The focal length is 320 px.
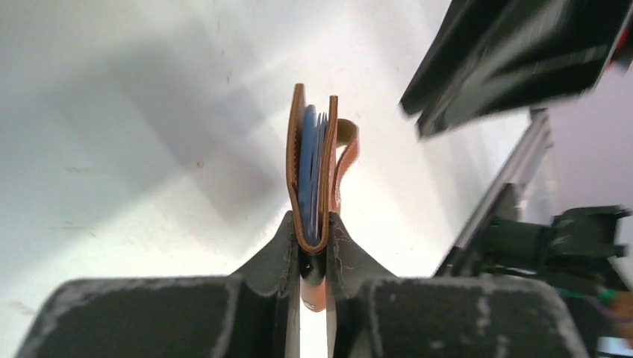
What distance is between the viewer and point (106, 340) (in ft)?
0.10

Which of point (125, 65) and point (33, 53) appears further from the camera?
point (125, 65)

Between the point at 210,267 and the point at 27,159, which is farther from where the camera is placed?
the point at 210,267

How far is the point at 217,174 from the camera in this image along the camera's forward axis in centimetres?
20.1

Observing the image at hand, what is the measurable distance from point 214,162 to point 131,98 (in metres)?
0.06

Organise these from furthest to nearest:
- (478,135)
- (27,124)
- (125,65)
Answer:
(478,135)
(125,65)
(27,124)

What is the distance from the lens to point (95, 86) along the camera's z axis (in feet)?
0.52

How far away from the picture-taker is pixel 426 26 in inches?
13.51

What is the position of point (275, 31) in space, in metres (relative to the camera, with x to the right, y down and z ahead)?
(-0.030, -0.104, 0.224)

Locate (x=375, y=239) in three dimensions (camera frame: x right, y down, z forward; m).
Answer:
(0.054, 0.055, 0.300)

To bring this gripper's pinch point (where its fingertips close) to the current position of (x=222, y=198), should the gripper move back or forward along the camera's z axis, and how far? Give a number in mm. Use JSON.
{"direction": "forward", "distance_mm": 54}

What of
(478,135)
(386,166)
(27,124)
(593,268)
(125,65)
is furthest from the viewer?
(478,135)

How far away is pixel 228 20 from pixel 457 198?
1.070 feet

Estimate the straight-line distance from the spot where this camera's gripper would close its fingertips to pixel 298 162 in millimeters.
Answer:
32

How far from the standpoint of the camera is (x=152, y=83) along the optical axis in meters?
0.18

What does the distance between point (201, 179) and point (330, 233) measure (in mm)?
114

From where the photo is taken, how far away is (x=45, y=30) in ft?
0.48

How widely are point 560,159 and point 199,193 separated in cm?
70.8

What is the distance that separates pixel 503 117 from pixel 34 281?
0.55m

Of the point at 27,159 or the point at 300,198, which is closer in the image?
the point at 300,198

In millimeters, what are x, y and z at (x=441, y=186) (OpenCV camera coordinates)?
(144, 7, 373)

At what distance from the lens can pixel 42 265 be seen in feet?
0.49

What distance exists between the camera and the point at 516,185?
0.50m

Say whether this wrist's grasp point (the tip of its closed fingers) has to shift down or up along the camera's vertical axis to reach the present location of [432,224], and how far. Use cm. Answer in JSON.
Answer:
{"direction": "down", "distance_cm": 3.2}

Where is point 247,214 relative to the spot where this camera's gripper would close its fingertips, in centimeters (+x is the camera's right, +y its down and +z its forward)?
(-4.6, 0.5, 6.6)

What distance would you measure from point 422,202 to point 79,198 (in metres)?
0.30

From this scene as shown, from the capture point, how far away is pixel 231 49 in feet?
0.67
